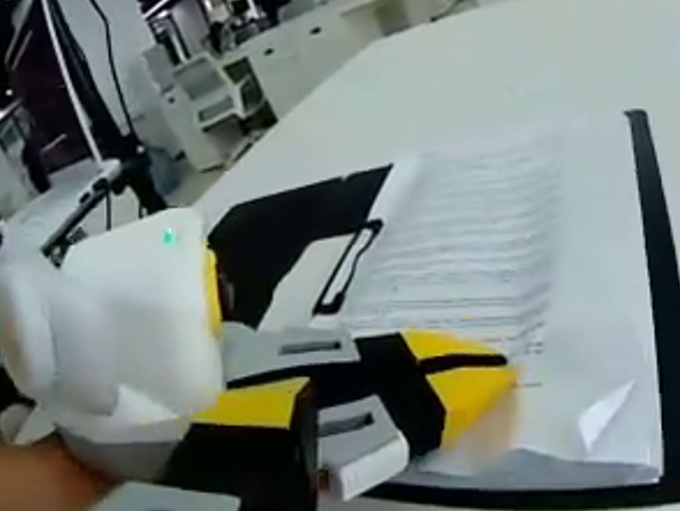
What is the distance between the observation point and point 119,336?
134mm

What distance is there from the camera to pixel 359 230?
0.410 meters

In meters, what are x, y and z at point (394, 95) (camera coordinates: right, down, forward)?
(0.073, -0.228, 0.674)

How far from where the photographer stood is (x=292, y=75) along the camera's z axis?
8.780 ft

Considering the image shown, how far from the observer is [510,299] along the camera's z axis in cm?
24.7

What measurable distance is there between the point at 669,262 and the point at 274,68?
2.785 meters

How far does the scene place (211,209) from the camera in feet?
2.180

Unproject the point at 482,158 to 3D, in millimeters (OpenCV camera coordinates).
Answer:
(115, -79, 379)

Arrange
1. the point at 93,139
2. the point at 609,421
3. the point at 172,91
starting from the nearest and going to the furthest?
the point at 609,421, the point at 93,139, the point at 172,91

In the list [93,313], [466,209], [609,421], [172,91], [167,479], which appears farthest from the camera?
[172,91]

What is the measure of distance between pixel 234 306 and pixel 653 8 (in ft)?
2.103

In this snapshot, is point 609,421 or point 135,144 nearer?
point 609,421

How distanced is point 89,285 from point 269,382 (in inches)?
3.25

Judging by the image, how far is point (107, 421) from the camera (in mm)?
134

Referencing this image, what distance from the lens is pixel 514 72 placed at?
530 mm

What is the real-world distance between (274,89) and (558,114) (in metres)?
2.610

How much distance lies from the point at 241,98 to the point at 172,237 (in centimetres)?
314.6

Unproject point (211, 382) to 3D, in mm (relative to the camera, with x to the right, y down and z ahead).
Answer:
(-40, 38, 140)

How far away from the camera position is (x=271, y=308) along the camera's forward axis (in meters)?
0.381

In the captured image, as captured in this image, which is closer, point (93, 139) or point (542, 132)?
point (542, 132)

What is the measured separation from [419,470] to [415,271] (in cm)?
14.0

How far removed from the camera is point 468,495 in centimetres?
18.8

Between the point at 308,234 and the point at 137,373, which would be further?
the point at 308,234
